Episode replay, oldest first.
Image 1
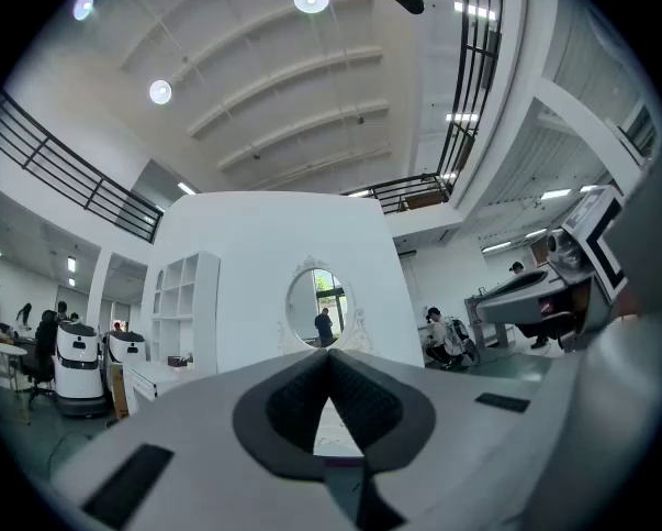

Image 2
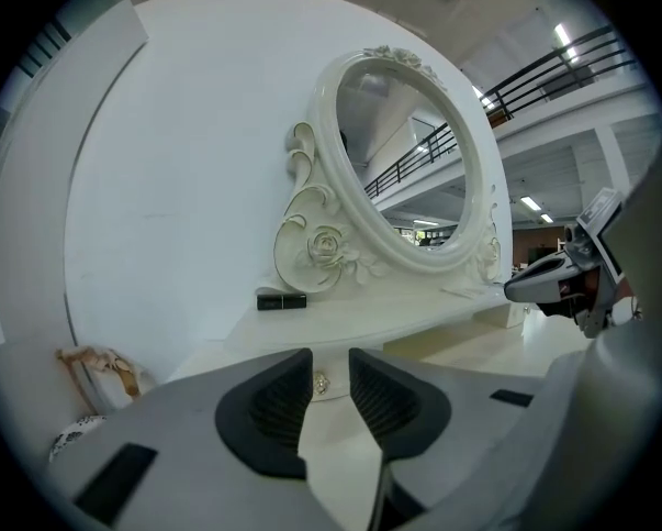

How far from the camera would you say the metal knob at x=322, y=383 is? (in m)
0.16
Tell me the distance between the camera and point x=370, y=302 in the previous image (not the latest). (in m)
1.07
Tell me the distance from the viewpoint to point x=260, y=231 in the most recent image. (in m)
0.26
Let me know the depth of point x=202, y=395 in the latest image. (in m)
0.04
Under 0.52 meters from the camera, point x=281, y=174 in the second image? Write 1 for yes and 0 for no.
1
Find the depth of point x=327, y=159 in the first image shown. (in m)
4.98
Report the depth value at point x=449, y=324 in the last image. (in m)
0.35
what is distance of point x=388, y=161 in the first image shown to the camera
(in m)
5.18
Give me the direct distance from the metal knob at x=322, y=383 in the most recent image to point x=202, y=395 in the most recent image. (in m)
0.15
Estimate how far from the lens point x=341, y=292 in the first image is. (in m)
1.15
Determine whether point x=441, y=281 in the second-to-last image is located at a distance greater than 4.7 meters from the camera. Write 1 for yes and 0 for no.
0
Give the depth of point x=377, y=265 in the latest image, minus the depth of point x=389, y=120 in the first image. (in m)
-3.57
